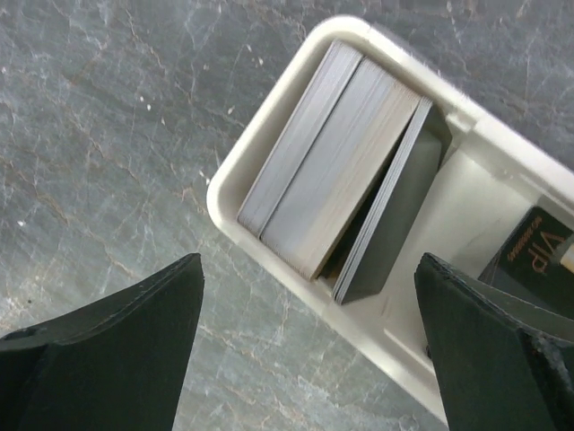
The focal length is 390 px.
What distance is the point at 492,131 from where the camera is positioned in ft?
0.42

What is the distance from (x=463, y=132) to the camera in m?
0.15

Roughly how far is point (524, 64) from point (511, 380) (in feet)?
0.52

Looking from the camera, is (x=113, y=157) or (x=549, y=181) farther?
(x=113, y=157)

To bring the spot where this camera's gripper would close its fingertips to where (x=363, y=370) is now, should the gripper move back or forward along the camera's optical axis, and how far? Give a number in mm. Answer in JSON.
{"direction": "forward", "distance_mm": 61}

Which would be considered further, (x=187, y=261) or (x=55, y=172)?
(x=55, y=172)

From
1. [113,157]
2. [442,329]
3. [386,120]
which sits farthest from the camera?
[113,157]

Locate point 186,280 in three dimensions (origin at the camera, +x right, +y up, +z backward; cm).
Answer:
(-3.3, -2.2, -13.1)

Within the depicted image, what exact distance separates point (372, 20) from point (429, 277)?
5.49 inches

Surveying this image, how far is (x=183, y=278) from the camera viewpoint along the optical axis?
0.13m

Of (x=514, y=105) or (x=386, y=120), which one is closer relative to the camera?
(x=386, y=120)

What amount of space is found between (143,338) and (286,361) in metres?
0.14

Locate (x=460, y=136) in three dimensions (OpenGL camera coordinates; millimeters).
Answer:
(74, 34, -161)

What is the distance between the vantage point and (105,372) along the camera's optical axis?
81 millimetres

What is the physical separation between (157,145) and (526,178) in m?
0.20

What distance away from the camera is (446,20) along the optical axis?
18.5 cm

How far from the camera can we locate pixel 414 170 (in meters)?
0.16

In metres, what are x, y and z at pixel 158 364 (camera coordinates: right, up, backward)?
(-0.035, -0.040, -0.107)

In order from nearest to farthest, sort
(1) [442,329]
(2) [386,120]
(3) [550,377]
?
(3) [550,377] → (1) [442,329] → (2) [386,120]

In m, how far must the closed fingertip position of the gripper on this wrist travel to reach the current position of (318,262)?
0.01

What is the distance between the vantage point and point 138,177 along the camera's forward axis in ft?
0.82

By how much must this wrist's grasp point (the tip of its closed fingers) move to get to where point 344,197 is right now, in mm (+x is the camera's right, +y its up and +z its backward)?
(14, 24, -3)

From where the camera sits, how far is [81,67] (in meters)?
0.26

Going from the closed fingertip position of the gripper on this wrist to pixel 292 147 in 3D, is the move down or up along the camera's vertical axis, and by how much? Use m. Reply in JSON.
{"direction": "up", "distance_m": 0.045}

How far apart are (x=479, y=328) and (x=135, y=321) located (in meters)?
0.08

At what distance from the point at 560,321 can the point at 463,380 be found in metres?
0.03

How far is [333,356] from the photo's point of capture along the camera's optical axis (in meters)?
0.22
